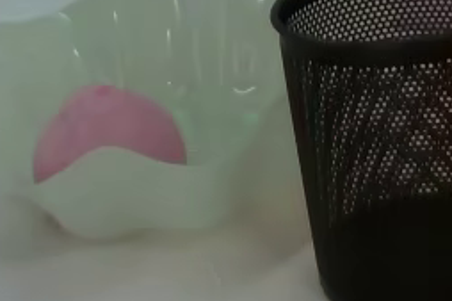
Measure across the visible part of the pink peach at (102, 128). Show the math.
Physical size ≈ 5.9 cm
Opposite edges: (39, 137), (173, 119)
Size in the image = √((173 − 39)² + (137 − 119)²) = 135 px
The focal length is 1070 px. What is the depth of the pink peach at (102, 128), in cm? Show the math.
Distance from the camera = focal length × physical size / size in the image = 1070 × 5.9 / 135 = 46.8 cm
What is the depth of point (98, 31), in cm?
57.2
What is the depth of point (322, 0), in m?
0.381
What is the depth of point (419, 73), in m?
0.321
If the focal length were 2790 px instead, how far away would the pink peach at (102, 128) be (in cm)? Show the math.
Distance from the camera = focal length × physical size / size in the image = 2790 × 5.9 / 135 = 121.9 cm
